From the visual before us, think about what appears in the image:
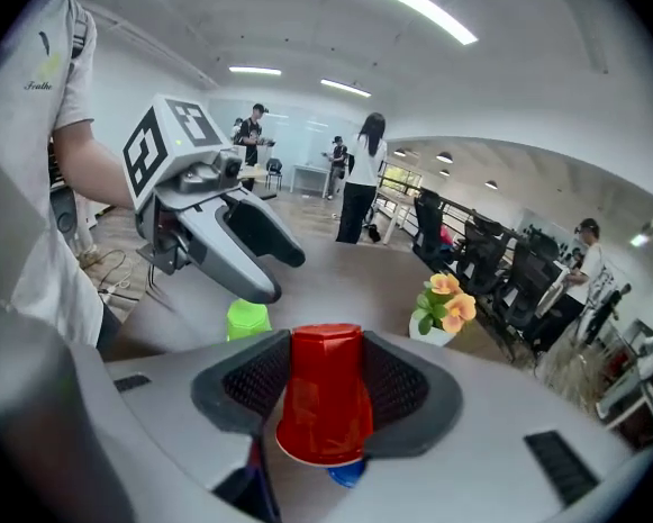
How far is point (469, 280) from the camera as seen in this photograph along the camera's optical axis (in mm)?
1392

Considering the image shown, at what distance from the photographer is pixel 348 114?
11.786 feet

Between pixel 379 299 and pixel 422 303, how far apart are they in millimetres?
136

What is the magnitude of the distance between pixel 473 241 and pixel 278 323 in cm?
182.3

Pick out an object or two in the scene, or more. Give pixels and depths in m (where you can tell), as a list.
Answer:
- red cup [326, 399]: 0.088 m
- blue cup [345, 476]

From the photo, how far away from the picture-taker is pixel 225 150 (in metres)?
0.130

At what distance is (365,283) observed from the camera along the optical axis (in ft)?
1.421

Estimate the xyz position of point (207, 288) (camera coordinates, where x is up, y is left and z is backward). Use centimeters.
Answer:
(-5.7, 23.8, -29.9)

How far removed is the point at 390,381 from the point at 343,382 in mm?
33

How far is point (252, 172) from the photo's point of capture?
1.694 m

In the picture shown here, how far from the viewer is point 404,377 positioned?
2.41 inches

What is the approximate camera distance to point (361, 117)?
3671 mm

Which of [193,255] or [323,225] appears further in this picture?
[323,225]

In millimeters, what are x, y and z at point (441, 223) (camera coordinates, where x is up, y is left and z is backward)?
(361, -1117, -1430)

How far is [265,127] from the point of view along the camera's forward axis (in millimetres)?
3461

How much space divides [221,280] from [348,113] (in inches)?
209.31

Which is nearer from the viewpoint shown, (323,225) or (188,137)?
(188,137)

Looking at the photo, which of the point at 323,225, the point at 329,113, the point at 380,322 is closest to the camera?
the point at 380,322
